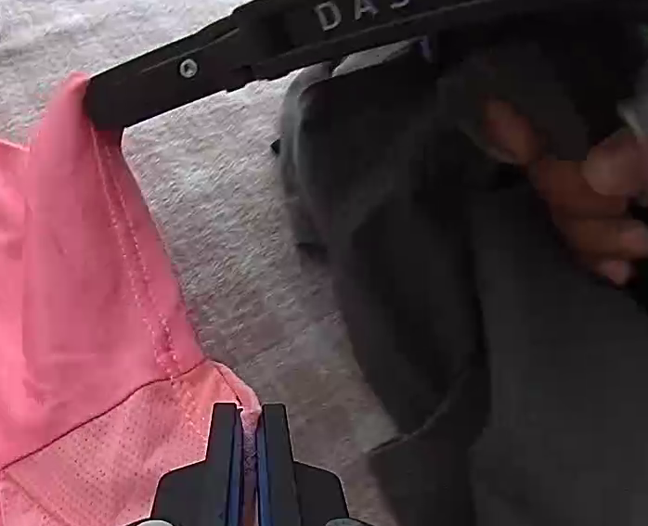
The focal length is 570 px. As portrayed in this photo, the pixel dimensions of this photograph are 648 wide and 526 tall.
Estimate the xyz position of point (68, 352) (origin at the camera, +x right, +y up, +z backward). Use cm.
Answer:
(-7.1, -2.5, -14.7)

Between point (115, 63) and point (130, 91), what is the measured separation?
92 millimetres

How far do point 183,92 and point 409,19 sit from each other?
0.07 metres

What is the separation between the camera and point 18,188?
18.0cm

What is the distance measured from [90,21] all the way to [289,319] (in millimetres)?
168

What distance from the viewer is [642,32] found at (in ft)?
0.36

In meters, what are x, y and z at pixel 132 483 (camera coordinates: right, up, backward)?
(-0.050, -0.059, -0.137)

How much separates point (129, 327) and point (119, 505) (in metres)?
0.05

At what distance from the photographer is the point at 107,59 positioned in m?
0.23

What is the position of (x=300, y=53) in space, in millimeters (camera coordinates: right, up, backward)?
(-4, 46, -118)

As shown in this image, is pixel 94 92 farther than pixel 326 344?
No

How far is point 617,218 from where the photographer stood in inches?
5.95

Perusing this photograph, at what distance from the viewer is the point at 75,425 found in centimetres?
14.3

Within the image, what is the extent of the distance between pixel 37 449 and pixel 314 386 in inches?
3.59

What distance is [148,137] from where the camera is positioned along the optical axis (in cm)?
22.3

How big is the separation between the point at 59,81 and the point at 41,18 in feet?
0.16

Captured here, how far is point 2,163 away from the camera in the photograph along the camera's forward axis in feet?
0.59

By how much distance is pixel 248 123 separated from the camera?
245mm

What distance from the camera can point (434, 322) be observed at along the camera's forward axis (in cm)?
18.2
